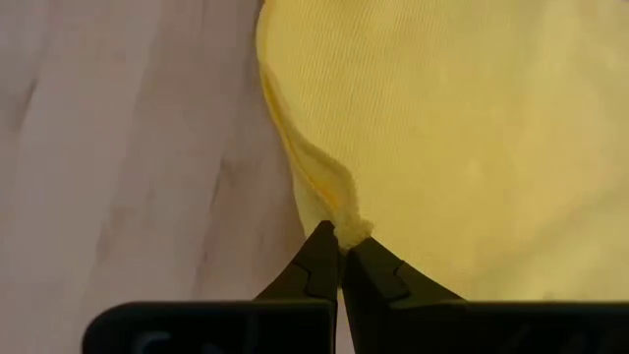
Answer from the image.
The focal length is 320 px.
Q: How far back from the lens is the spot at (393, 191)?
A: Roughly 15.4 cm
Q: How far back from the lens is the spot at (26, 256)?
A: Roughly 13.8 cm
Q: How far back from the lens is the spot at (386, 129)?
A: Roughly 15.6 cm
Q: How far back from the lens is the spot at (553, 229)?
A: Roughly 16.7 cm
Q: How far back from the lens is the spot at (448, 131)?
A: Roughly 16.2 cm
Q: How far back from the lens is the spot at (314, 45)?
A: Roughly 15.3 cm
